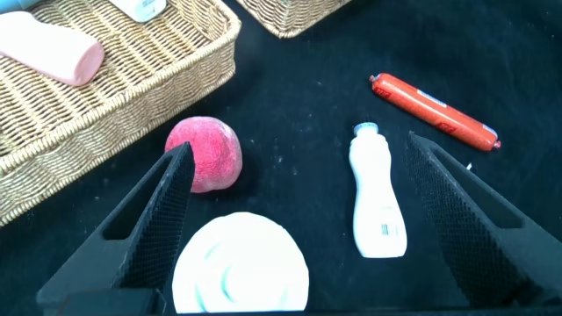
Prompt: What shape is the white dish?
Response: The white dish is round.

Prompt: Can you tell me whether the point located at (239, 269) or the point at (508, 147) is closer to the camera?
Response: the point located at (239, 269)

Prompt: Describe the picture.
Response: A gripper is over a black surface with a pinkish-red fruit, a white dish, a white bottle, a red sausage-like stick and wicker baskets holding a few items.

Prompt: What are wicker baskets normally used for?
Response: Holding or storing things

Prompt: Checking: how far is the point at (190, 56) from my camera right now? Report lengths in centimeters.
Response: about 25.4 centimetres

